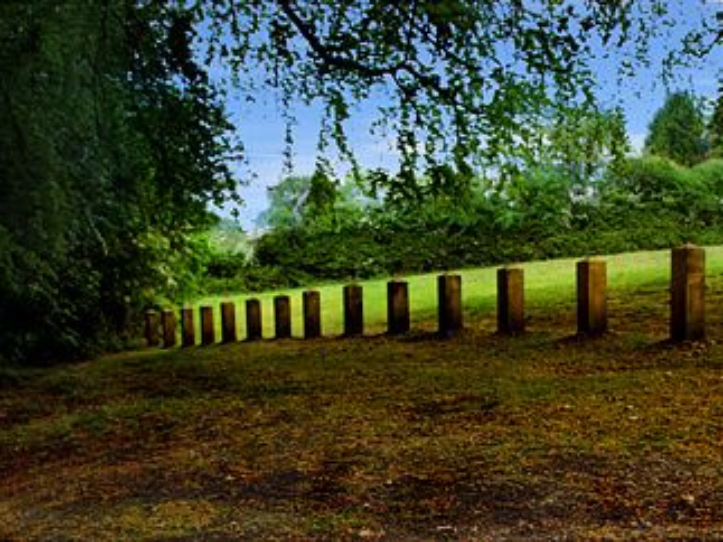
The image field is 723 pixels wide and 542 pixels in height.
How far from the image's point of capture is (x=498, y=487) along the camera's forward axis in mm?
4015

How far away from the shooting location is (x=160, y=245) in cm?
1434

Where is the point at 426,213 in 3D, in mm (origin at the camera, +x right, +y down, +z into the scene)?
(1144, -993, 16669)

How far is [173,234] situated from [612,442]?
10672 mm

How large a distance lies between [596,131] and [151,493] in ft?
22.2

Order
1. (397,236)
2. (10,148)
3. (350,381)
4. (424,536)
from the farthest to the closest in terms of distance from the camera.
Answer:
(397,236) → (10,148) → (350,381) → (424,536)

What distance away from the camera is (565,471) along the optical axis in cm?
412

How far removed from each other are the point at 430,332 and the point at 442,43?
3.13 meters

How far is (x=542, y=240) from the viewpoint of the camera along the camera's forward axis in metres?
16.9

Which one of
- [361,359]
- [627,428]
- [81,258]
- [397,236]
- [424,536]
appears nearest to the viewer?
[424,536]

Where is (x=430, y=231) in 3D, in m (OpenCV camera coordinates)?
(1.34, -0.75, 18.27)

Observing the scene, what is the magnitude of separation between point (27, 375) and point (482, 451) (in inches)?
207

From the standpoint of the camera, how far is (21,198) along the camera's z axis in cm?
1043

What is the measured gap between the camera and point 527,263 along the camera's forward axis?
661 inches

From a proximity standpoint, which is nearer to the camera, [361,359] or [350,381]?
[350,381]

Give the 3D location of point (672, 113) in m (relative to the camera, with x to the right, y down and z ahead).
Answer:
(3.88, -1.99, 11.48)

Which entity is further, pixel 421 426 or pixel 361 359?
pixel 361 359

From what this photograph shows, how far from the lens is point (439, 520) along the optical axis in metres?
3.69

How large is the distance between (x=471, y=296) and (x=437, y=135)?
456 cm

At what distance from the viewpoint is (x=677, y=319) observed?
7356 millimetres

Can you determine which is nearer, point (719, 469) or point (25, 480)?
point (719, 469)

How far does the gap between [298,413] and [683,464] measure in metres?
2.88

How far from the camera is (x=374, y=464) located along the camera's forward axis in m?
4.65
